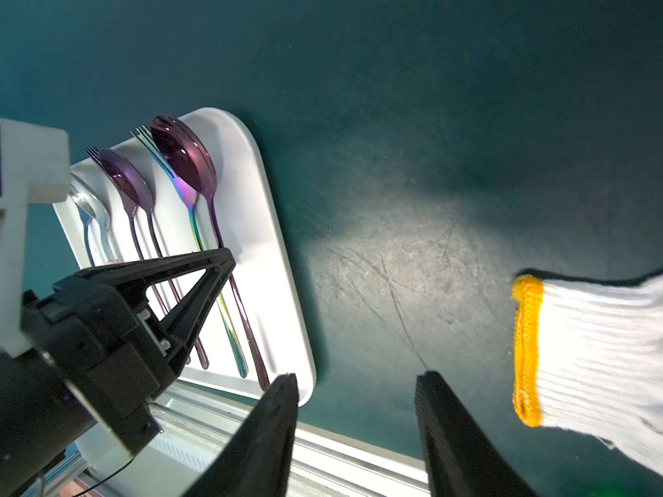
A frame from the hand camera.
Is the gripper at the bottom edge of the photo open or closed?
It is open.
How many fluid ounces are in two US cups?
Two US cups hold 16 US fluid ounces.
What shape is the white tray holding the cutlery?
The white tray looks like a rectangle with rounded corners.
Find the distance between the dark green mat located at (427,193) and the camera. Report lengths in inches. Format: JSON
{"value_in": 5.8}
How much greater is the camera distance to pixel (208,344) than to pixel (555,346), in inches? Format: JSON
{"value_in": 6.1}
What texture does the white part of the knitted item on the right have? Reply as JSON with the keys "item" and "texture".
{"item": "white knitted item", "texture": "ribbed"}
